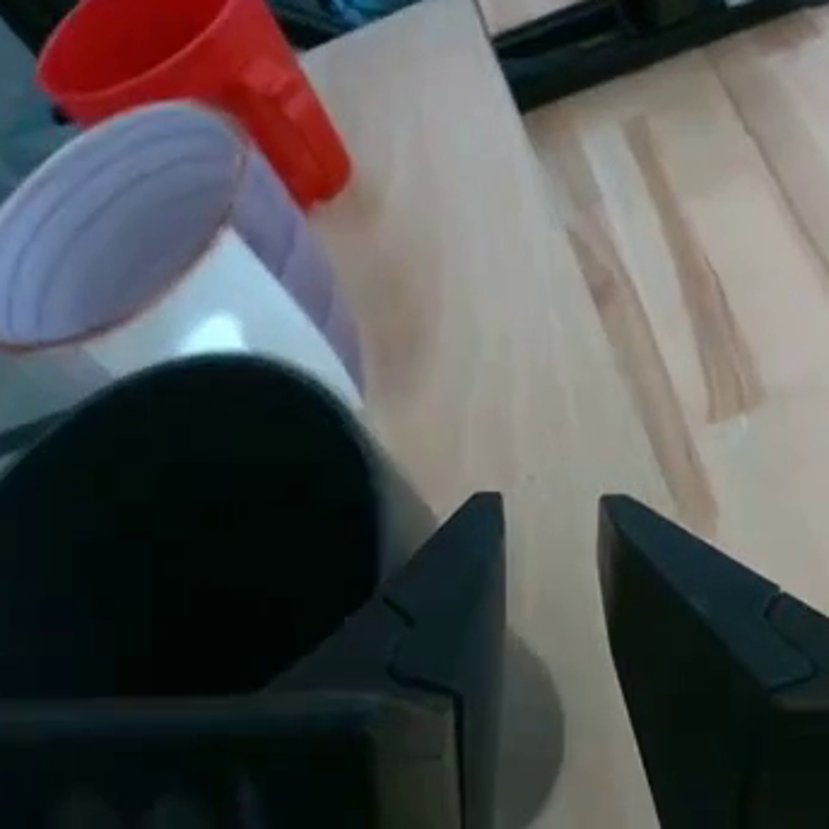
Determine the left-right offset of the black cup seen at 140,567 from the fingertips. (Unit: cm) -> 7.5 centimetres left
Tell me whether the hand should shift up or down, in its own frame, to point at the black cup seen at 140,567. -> down
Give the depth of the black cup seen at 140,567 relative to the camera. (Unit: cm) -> 14.3 centimetres
